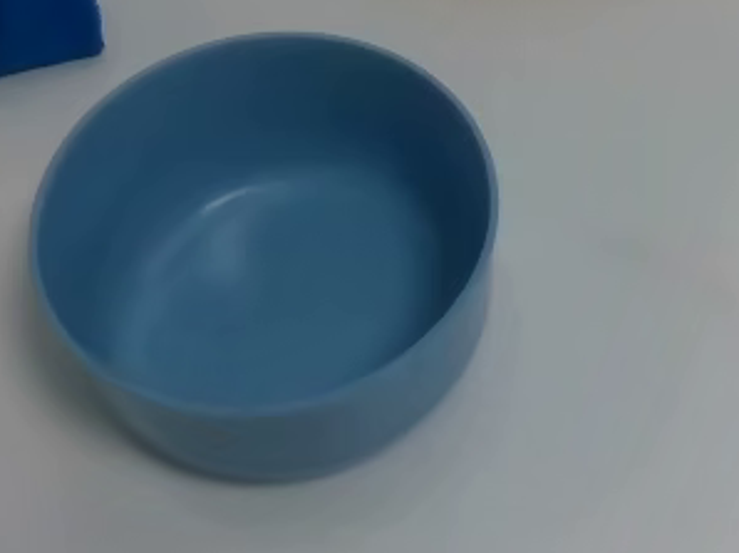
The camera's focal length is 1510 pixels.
What's the grasp width for the blue bowl at (269, 249)? Reply in plain English.
Around 12 cm across.

Can you tell how far the blue bowl at (269, 249) is from the camera? Reply in plain English.
I'd estimate 42 cm.

